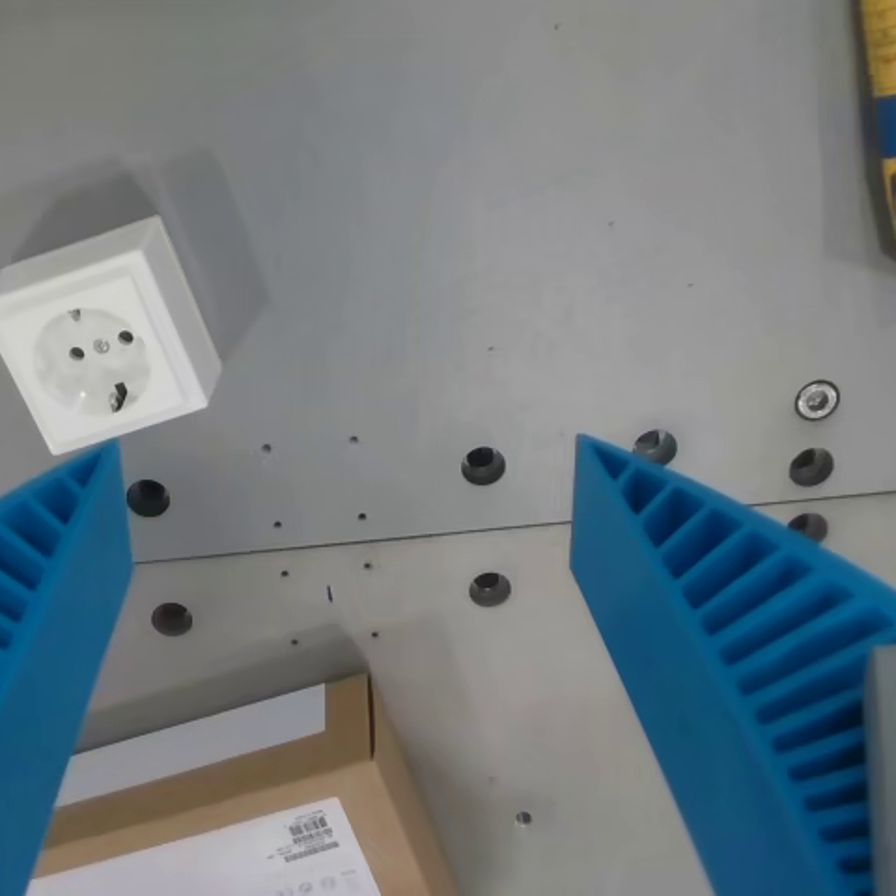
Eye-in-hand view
### Is the gripper opening of 40 millimetres wide enough to fit around the white socket? Answer in JSON.
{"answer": false}

### Which direction, right or left, gets the cardboard box located at <284, 794> over to the white socket? Answer in JSON.
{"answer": "left"}

### Should the white socket go down or up in the frame in order to reach the cardboard box located at <284, 794>? Answer in JSON.
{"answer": "down"}

